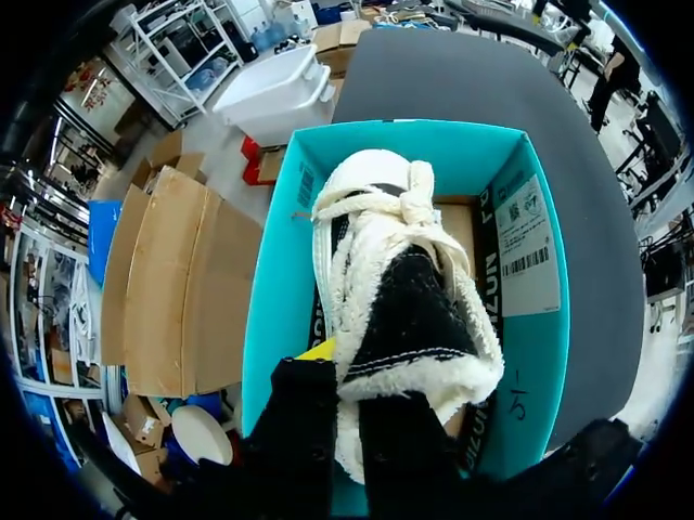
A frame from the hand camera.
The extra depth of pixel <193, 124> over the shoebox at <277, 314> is 178.5 cm.
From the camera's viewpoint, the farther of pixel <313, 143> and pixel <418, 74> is pixel <418, 74>.
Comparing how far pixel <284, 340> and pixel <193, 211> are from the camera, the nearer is pixel <284, 340>.
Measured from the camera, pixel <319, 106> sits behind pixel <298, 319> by 50.9 cm.
